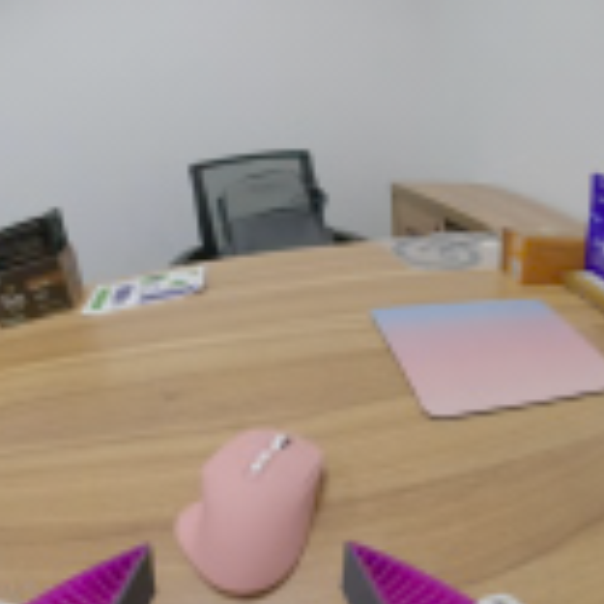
1. Is the spot at (427, 326) less than 100 cm away from where the picture was taken? Answer yes or no.
yes
2. Range to the spot at (229, 306)?
Maybe 56.4 cm.
3. What's the camera depth reading for the spot at (65, 171)?
The camera is 157.8 cm from the spot at (65, 171).
4. At what distance from the camera does the spot at (321, 480) appear?
27.4 cm from the camera.
5. what's the real distance the spot at (181, 524) to the spot at (65, 171)
The distance is about 179.5 cm.
6. Between the spot at (181, 524) and the spot at (273, 123), which is nearer the lens?
Looks like the spot at (181, 524).
7. Tell me how far into the scene the spot at (7, 582) sits, measured from the camera.
Its depth is about 18.1 cm.
